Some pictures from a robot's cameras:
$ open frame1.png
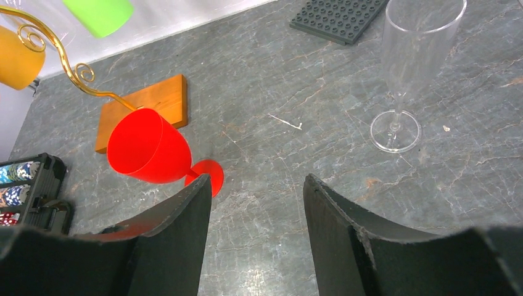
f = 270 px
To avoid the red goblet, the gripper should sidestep right.
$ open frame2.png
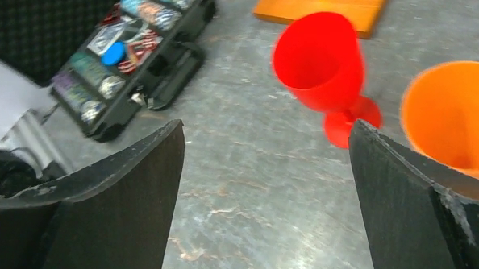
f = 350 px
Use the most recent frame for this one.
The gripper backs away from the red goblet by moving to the left.
